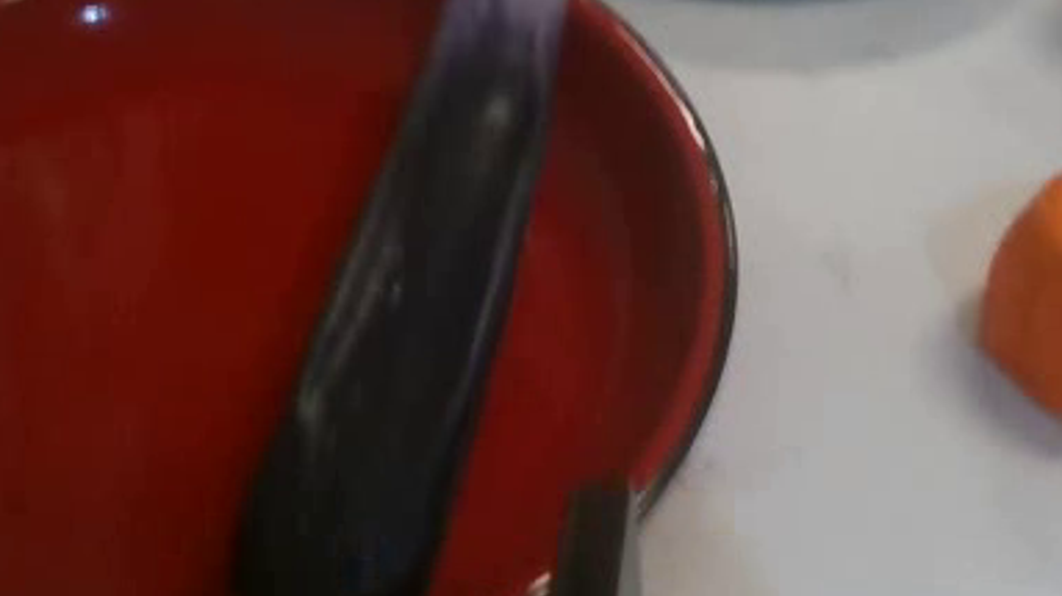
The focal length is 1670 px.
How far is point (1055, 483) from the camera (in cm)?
39.6
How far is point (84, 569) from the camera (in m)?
0.348
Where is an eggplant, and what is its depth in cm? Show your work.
Pixel: (361, 467)
Edges: (343, 267), (503, 320)
Size in pixels = sqrt((503 - 343)^2 + (320 - 267)^2) = 169 px
Physical size: about 3.5 cm
Depth = focal length * physical size / size in pixels = 1670 * 3.5 / 169 = 34.6 cm
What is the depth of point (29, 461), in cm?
36.4
